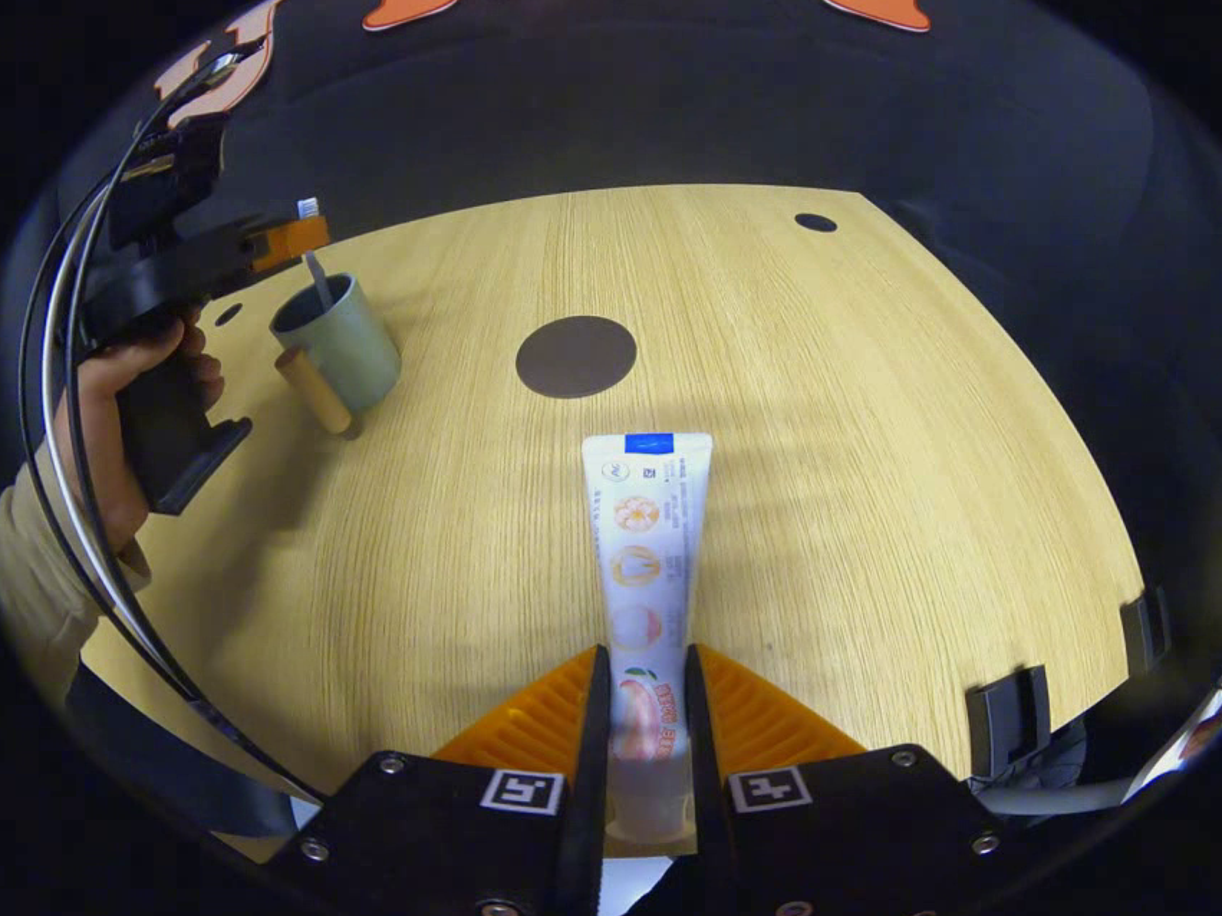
How far is the dark round coaster at (575, 356) from the toothpaste at (645, 557), in cm?

Approximately 25.4 cm.

Measure the width of the dark round coaster at (575, 356) from the image. Report lengths in cm.

Approximately 9.2 cm.

Which of the two, the toothpaste at (645, 557) or the dark round coaster at (575, 356), is further from the camera?

The dark round coaster.

